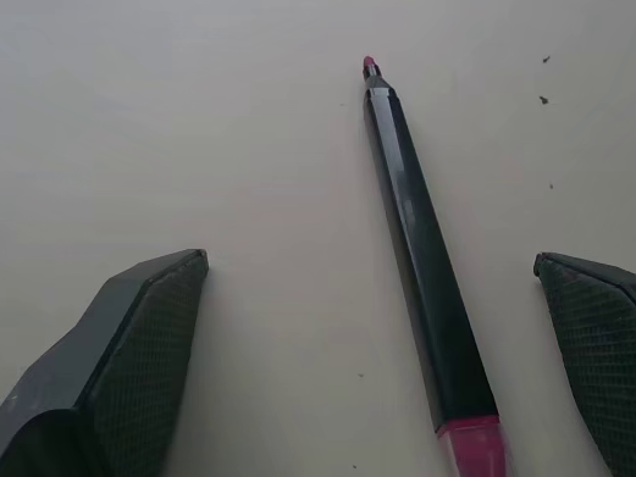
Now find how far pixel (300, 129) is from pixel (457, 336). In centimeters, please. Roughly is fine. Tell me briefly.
Around 7 centimeters, point to point.
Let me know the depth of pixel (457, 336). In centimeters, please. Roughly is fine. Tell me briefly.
The camera is 9 centimeters from pixel (457, 336).
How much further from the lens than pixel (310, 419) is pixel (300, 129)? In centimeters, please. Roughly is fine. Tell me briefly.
4 centimeters.
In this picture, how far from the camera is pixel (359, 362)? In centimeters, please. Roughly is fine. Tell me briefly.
It's about 9 centimeters away.
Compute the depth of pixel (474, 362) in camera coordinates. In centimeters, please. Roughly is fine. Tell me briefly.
9 centimeters.
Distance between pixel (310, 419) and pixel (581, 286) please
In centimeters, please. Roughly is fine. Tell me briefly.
The distance is about 5 centimeters.
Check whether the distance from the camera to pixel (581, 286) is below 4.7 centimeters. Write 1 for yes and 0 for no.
0
